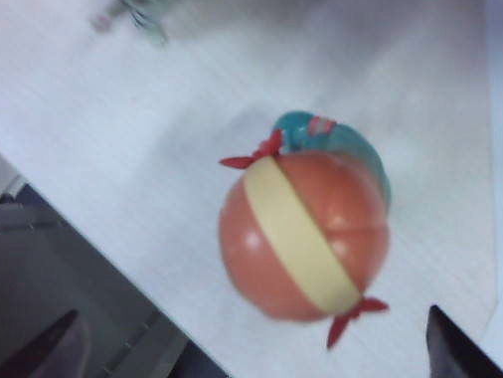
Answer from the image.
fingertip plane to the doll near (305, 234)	1.0 centimeters
